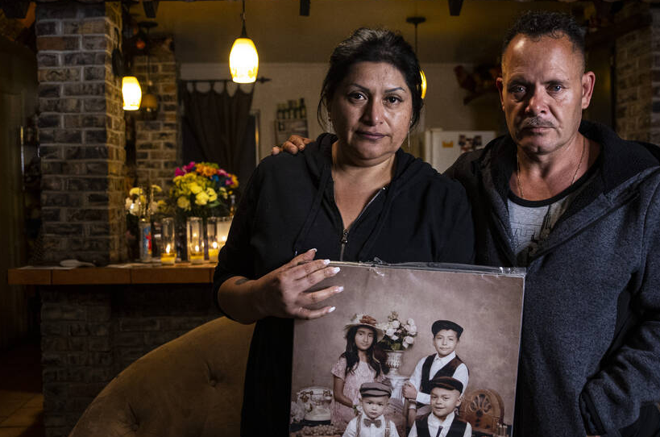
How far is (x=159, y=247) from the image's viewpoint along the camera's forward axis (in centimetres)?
405

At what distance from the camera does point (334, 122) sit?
1.37m

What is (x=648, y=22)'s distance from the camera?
349 centimetres

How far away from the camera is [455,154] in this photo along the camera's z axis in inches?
266

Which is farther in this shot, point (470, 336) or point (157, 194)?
point (157, 194)

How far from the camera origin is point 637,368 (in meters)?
1.23

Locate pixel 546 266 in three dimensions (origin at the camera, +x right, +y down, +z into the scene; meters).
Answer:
(0.44, 0.10, 1.27)

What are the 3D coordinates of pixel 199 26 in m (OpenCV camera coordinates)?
(-1.26, -1.86, 6.21)

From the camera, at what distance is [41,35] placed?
3.52 metres

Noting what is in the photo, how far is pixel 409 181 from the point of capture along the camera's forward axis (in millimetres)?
1362

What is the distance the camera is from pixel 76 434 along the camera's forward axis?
6.56ft

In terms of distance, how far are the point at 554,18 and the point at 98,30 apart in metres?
2.86

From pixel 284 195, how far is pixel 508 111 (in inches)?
20.5

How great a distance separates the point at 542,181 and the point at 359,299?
560 millimetres

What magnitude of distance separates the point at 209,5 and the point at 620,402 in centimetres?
499

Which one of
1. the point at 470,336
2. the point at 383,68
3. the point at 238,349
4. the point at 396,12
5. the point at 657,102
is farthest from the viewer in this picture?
the point at 396,12

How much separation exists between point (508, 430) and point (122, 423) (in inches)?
56.2

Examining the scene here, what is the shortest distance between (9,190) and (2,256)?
2.26 feet

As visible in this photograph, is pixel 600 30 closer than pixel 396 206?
No

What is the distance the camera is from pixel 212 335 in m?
2.46

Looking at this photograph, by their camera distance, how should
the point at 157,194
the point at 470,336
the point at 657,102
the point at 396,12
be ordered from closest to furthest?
the point at 470,336
the point at 657,102
the point at 396,12
the point at 157,194

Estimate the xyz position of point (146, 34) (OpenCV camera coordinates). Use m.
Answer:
(-1.82, -1.83, 6.39)

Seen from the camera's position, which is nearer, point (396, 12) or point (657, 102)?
point (657, 102)
